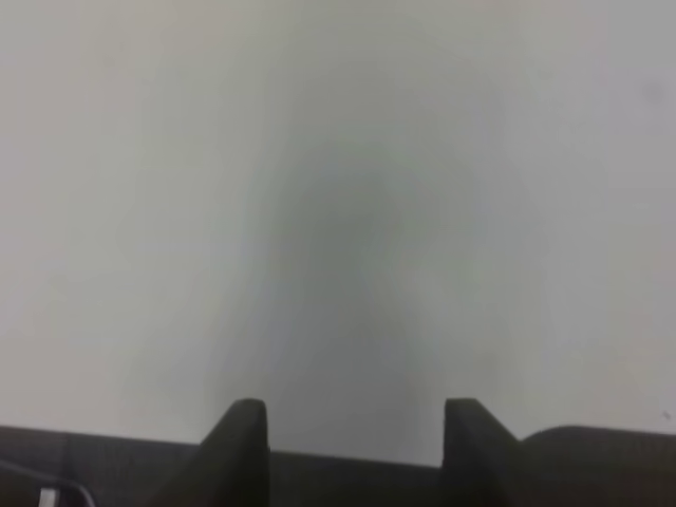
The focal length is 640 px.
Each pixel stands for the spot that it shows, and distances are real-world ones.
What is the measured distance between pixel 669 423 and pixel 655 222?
3.67 inches

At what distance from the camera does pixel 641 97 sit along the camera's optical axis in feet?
1.036

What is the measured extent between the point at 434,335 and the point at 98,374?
0.160 meters

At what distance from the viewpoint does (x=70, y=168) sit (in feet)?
1.041

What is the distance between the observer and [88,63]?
0.324 m

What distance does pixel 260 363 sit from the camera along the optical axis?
30.5 cm

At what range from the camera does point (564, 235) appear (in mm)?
309

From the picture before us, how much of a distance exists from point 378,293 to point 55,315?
0.155 m

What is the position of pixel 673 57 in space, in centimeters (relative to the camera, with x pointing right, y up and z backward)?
(16.5, 9.5, -31.8)

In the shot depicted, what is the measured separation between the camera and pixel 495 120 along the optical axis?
12.44 inches

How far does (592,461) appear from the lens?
0.973 ft

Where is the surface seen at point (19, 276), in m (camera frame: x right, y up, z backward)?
(-0.152, -0.012, -0.311)

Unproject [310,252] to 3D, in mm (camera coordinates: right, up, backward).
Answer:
(-13, -1, -311)

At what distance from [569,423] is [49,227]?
26.3cm

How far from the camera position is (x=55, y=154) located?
12.53 inches

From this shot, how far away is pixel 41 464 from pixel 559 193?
10.81 inches

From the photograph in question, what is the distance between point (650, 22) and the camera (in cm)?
32.0

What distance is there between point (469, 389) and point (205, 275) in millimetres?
137
